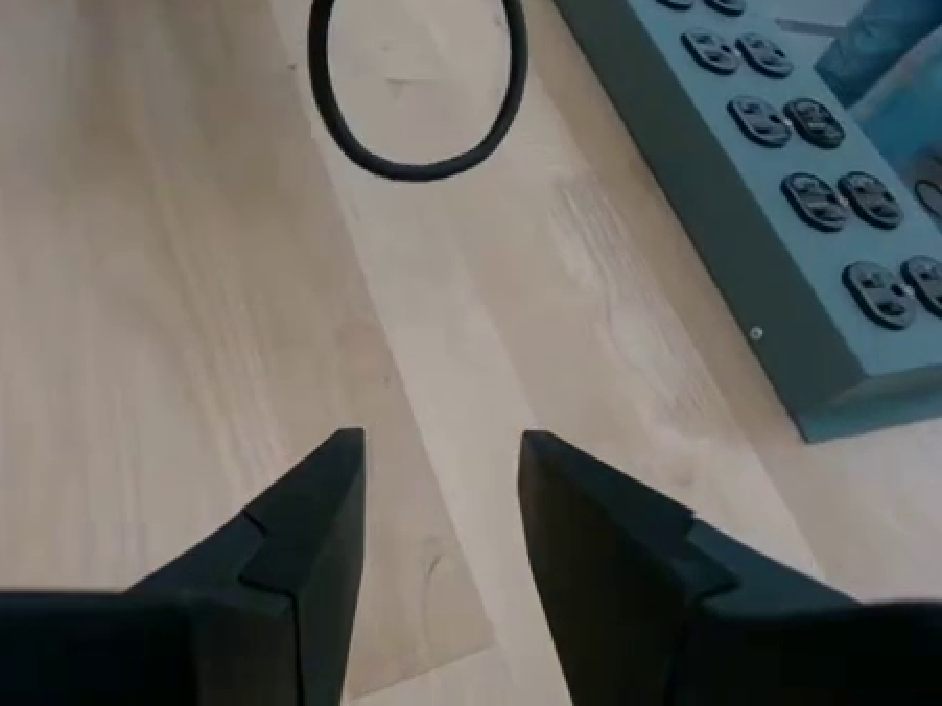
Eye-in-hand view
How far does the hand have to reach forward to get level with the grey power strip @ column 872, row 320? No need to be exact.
163 millimetres
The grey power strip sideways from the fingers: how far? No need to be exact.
188 millimetres to the right
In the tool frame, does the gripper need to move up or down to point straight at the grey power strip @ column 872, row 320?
down
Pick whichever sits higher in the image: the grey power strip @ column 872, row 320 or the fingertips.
the grey power strip @ column 872, row 320
